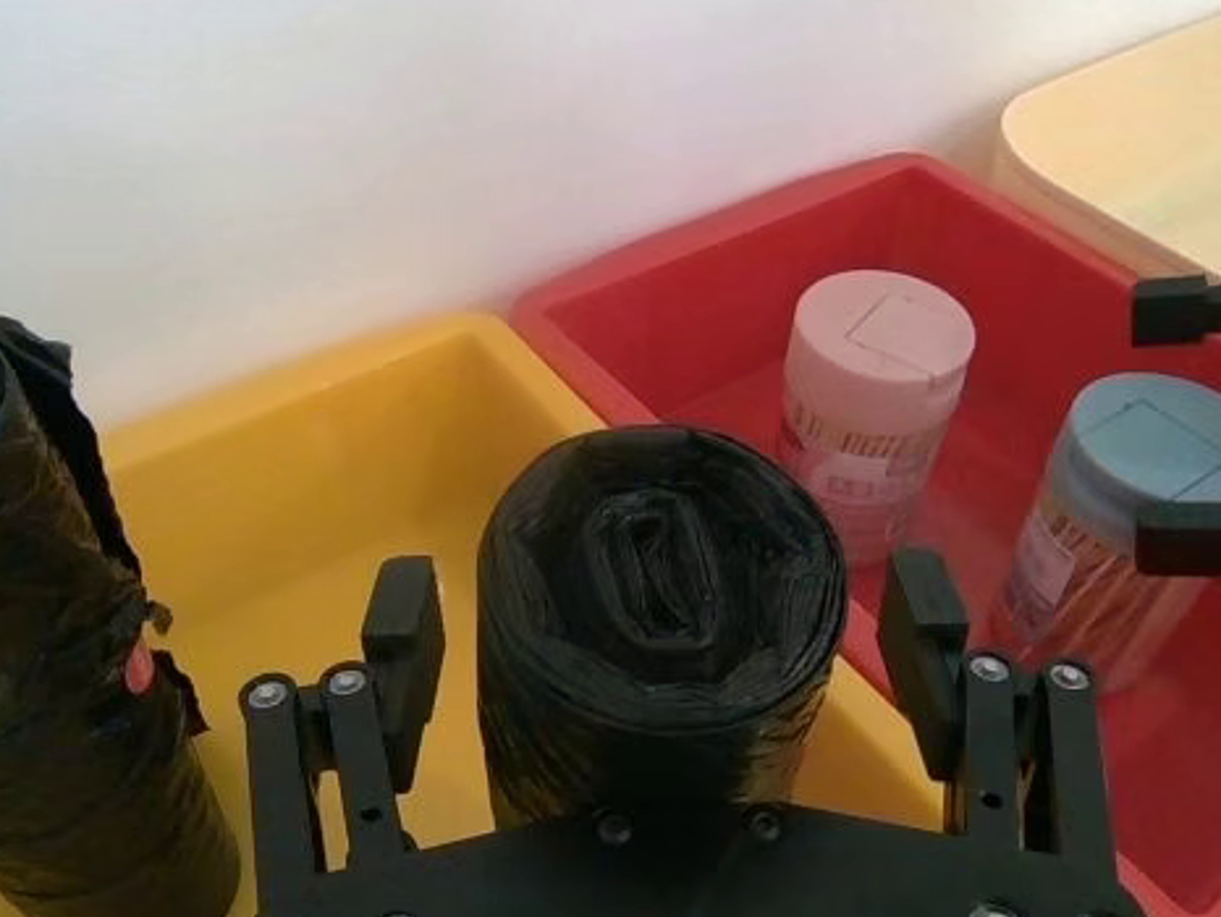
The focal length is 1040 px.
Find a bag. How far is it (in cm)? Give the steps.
Position in the image: (648, 575)
Opposite edges: (477, 634), (845, 603)
Apparent size = √((845 - 477)² + (634 - 603)²) = 369 px
True size ≈ 5.1 cm
Distance from the camera = focal length · true size / apparent size = 1040 · 5.1 / 369 = 14.4 cm
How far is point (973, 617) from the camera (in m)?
0.326
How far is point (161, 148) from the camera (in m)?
0.225
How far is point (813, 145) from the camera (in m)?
0.367
